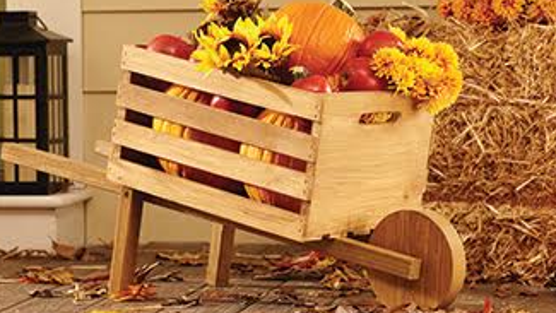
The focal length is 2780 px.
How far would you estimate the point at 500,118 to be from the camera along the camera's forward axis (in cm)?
606

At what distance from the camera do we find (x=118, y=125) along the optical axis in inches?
216

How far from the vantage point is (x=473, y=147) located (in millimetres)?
6076

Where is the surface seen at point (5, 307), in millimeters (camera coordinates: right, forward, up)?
(-527, 5381, -291)

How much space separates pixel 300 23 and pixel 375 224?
419 millimetres

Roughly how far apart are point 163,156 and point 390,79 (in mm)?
472

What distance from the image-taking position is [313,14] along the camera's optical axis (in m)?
5.42

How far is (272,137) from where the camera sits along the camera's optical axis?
5129mm

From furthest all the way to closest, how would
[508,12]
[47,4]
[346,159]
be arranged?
[47,4], [508,12], [346,159]

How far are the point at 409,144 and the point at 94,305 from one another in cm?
69

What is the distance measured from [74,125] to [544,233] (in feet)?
5.86

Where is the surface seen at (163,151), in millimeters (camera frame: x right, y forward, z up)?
(-222, 5382, 10)

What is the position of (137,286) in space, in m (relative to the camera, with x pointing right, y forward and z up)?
(-0.29, 5.68, -0.27)

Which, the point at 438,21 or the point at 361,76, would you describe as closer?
the point at 361,76

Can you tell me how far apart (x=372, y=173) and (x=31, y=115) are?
6.56ft

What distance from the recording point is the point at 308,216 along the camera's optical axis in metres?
5.06

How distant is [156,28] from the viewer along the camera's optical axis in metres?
7.40

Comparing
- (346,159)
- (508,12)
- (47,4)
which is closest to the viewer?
(346,159)

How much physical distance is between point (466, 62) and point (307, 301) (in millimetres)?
855

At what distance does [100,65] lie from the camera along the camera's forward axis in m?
7.42

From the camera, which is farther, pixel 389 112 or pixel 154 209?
pixel 154 209

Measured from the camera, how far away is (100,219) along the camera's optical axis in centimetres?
748

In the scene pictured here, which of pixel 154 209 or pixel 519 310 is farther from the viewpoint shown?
pixel 154 209
